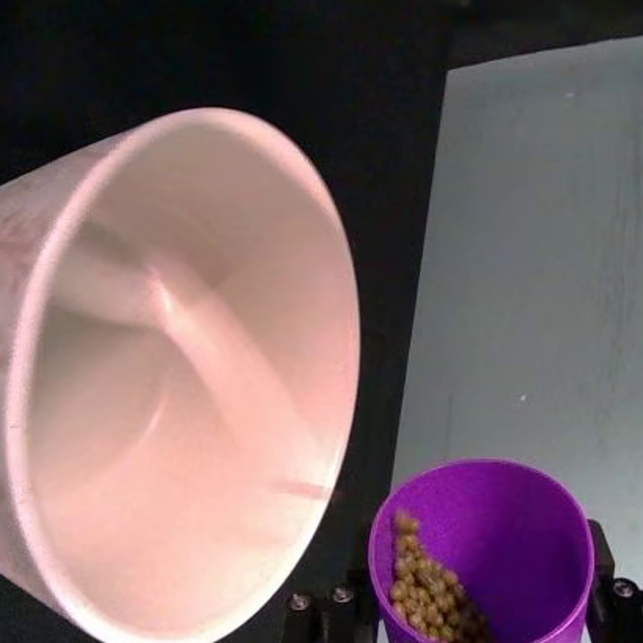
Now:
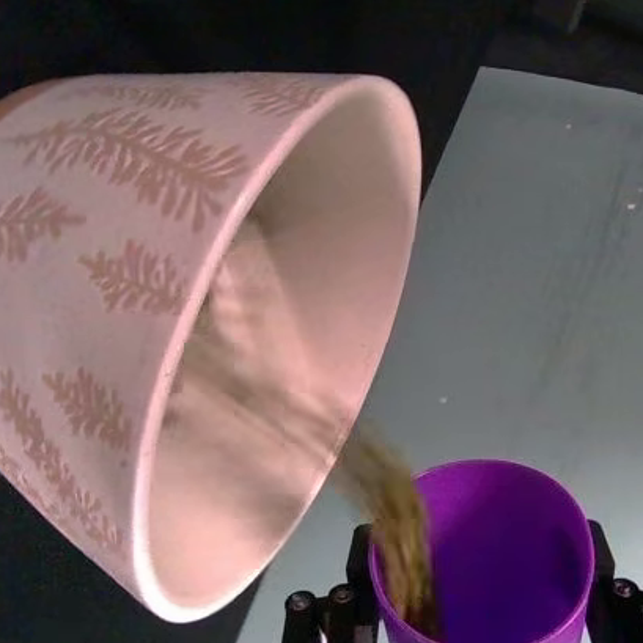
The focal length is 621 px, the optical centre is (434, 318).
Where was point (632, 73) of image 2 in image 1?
[613, 20]
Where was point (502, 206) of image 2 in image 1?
[527, 193]
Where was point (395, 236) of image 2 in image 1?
[327, 250]
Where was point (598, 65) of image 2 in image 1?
[576, 25]
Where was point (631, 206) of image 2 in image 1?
out of view
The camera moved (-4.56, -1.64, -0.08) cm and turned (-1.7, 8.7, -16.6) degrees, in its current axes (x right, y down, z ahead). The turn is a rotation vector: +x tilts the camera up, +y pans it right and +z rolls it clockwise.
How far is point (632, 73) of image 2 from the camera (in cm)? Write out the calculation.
Match in image 1: (613, 20)
Lens distortion: small
With the camera's turn undone = (613, 20) rotated by (1.7, -8.7, 16.6) degrees = (594, 59)
Parallax in x = 594 - 632 = -38 px
Pixels from centre = 594 - 434 = 160 px
Depth = (focal length * move right - pixels from centre * move ahead) / parallax = (621 * (-4.56) - 160 * (-0.08)) / (-38) = (-2831.76 - (-12.8)) / (-38) = -2818.96 / (-38) = 74.2 cm
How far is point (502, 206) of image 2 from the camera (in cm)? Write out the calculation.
Match in image 1: (527, 193)
Lens distortion: small
With the camera's turn undone = (527, 193) rotated by (1.7, -8.7, 16.6) degrees = (468, 194)
Parallax in x = 468 - 502 = -34 px
Pixels from centre = 468 - 434 = 34 px
Depth = (focal length * move right - pixels from centre * move ahead) / parallax = (621 * (-4.56) - 34 * (-0.08)) / (-34) = (-2831.76 - (-2.72)) / (-34) = -2829.04 / (-34) = 83.2 cm
